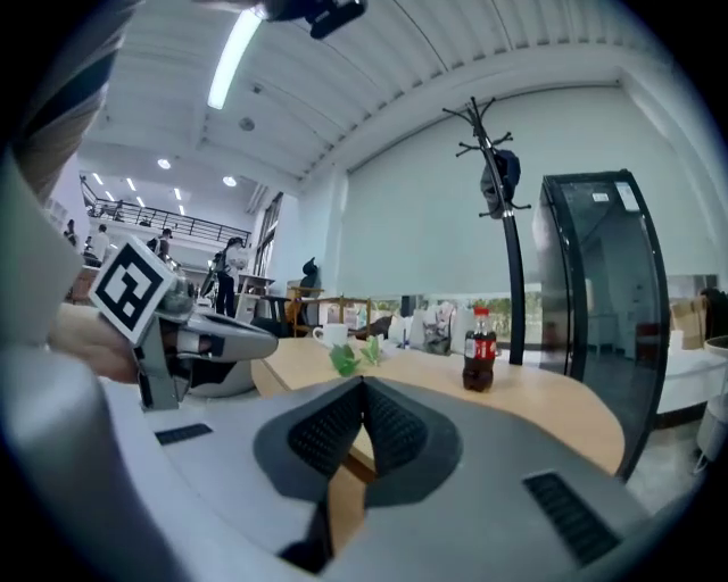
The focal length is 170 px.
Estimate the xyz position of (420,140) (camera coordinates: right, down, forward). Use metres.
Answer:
(0.572, -1.608, 1.438)

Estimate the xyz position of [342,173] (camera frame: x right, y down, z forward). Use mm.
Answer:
(-342, -1712, 2198)

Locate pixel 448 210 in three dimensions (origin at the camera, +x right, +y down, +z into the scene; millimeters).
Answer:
(644, -630, 1201)

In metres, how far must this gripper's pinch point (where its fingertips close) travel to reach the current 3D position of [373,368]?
0.359

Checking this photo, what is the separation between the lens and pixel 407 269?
140.0cm

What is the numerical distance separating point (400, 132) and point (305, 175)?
6.175ft

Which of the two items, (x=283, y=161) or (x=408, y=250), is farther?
(x=283, y=161)

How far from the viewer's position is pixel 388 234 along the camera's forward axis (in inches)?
62.69

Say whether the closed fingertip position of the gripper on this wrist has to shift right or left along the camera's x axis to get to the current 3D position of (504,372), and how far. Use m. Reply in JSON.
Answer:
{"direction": "right", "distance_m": 0.370}

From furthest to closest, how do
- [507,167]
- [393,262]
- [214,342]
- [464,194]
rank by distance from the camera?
[393,262] → [464,194] → [507,167] → [214,342]

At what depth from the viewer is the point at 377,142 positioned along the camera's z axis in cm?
174.3

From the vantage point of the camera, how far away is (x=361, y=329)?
4.367 ft

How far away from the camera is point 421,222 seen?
1358 mm

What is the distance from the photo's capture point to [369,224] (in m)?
1.793

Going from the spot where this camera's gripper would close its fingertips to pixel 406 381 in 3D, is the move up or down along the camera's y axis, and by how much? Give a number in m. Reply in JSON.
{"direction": "down", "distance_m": 0.147}

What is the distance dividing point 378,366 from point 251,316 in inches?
113.74

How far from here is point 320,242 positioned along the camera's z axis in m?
2.055

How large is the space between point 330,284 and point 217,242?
7276mm

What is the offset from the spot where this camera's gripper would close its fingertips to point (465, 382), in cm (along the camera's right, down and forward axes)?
(20.0, 12.5, 17.8)

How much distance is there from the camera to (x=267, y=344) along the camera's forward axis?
0.560 ft

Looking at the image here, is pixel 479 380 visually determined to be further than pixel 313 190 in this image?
No

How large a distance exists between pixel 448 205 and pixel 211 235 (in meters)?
8.574

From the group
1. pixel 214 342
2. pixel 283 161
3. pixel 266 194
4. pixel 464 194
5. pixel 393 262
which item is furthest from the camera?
pixel 266 194

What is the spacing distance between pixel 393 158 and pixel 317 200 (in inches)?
47.83

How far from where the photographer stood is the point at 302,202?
2736 mm

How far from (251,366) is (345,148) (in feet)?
8.409

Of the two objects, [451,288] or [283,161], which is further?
[283,161]
